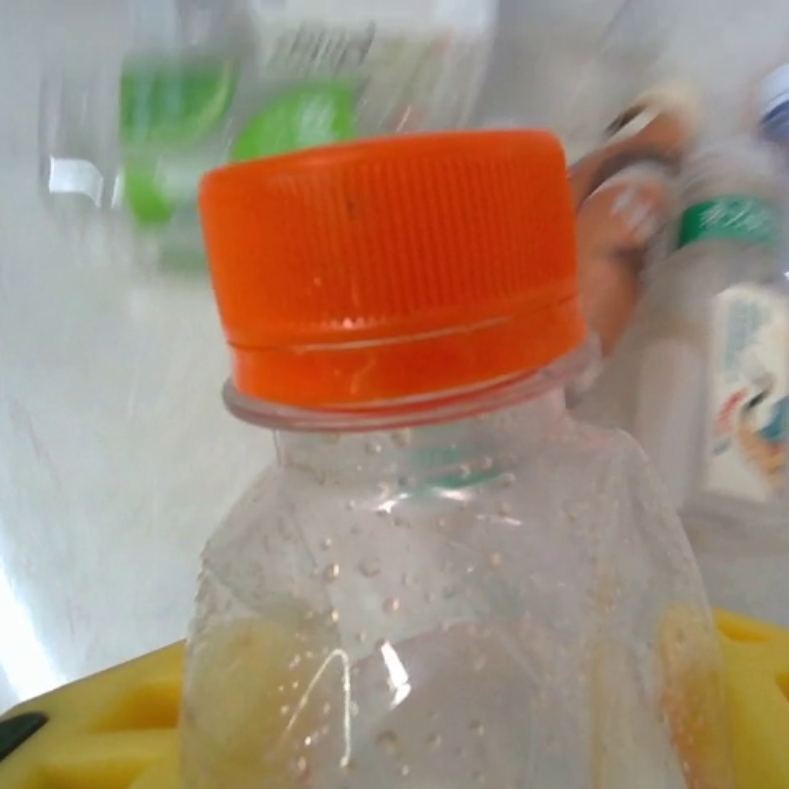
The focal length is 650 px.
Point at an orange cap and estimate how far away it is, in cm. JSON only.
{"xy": [396, 267], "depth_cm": 6.5}
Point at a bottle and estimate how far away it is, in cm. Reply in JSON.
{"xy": [451, 595], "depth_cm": 6.5}
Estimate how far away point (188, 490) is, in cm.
22.8
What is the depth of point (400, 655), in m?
0.062
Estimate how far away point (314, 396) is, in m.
0.070
